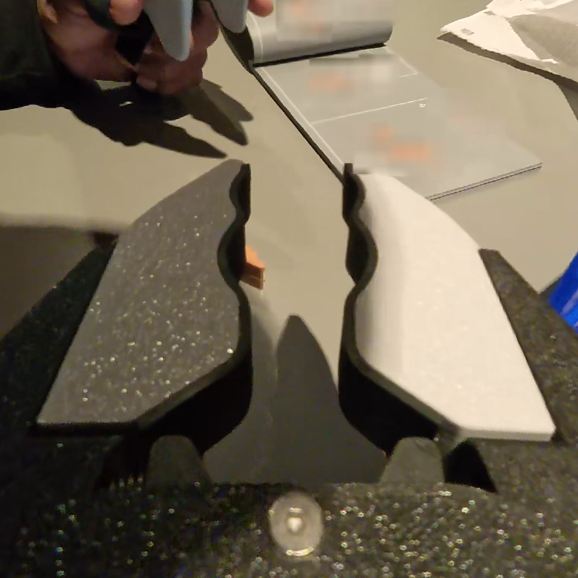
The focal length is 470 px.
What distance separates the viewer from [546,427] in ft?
0.223

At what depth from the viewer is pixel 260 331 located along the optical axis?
0.210m

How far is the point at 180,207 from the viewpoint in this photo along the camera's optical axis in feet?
0.338

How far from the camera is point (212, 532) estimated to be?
0.055 m

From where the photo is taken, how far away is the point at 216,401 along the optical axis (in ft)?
0.247

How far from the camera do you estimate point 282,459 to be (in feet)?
0.589

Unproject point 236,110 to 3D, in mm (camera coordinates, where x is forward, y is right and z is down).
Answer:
(316, -38, -129)

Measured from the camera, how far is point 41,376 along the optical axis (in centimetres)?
7.2

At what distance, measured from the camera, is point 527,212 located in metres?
0.262

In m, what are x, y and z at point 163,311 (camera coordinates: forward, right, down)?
(0.081, -0.021, 0.003)

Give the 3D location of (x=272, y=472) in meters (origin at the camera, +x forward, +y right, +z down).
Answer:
(0.177, -0.006, 0.060)

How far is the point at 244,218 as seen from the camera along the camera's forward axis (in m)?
0.121

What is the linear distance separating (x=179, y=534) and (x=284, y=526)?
11 millimetres
